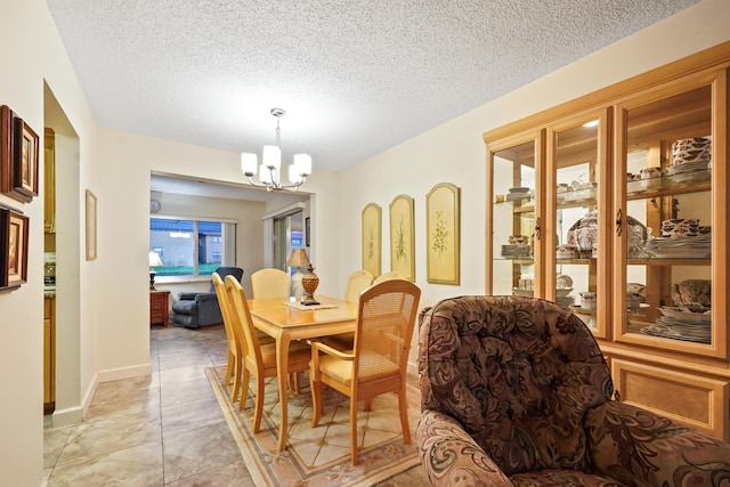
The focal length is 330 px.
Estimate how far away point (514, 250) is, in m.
2.140
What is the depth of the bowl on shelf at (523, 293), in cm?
207.8
